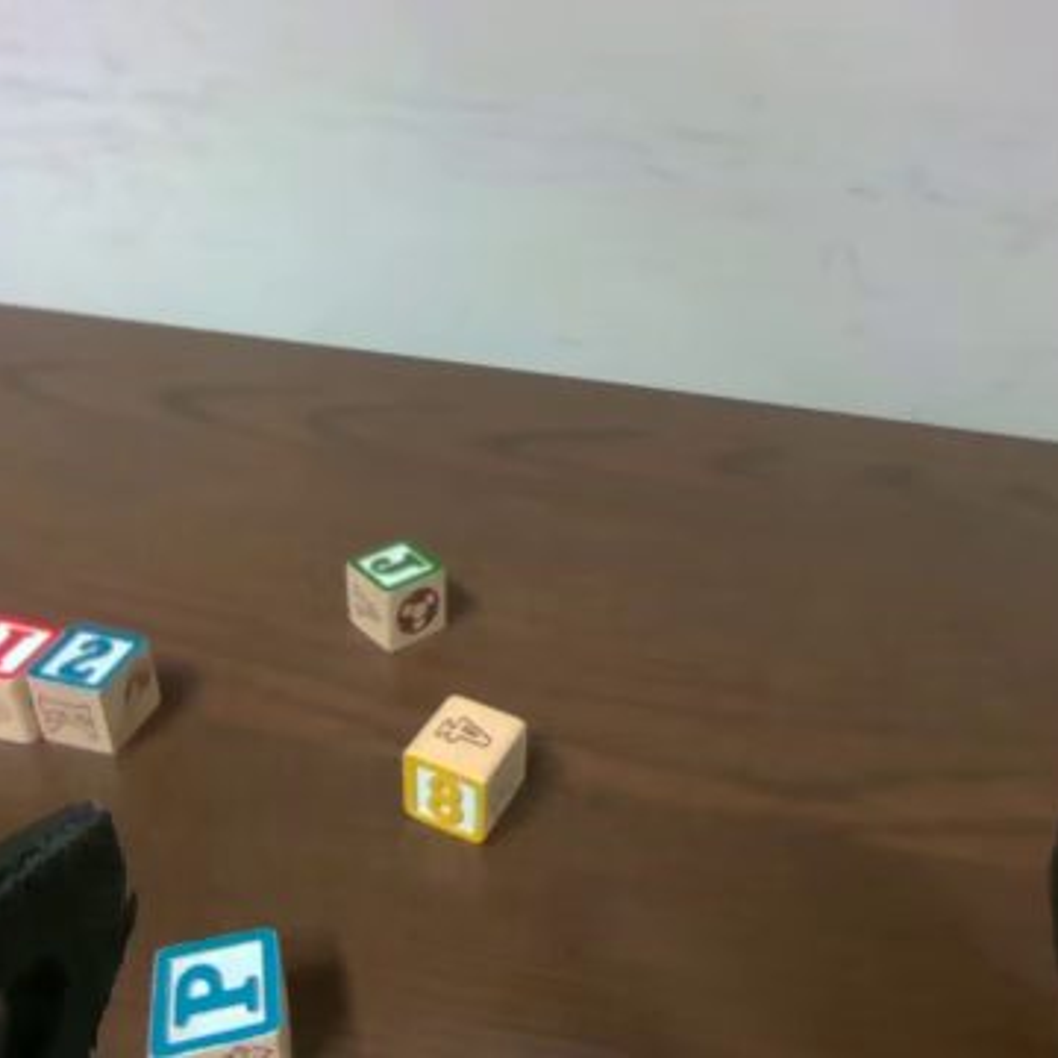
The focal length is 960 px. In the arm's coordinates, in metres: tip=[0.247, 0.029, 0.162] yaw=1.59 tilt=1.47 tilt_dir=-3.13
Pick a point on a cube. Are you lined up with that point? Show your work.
Cube: pixel (395, 574)
Where the gripper would land if lowered straight down: below the picture
Offset right in the picture ≈ -0.066 m
Offset up in the picture ≈ 0.254 m
Picture right, in the arm's axes = (cos(yaw), sin(yaw)) = (cos(1.59), sin(1.59)) = (-0.019, 1.000)
Picture up, in the arm's axes = (-sin(yaw), cos(yaw)) = (-1.000, -0.019)
Move = offset right * picture right + offset up * picture up = -0.066 * (-0.019, 1.000) + 0.254 * (-1.000, -0.019) = (-0.253, -0.071) m
New position = tip + move = (0.247, 0.029) + (-0.253, -0.071) = (-0.006, -0.042) m
Length of the move = sqrt((-0.253)^2 + (-0.071)^2) = 0.263 m
Lined up (within 0.02 m)? 0.263 >= 0.02, so no
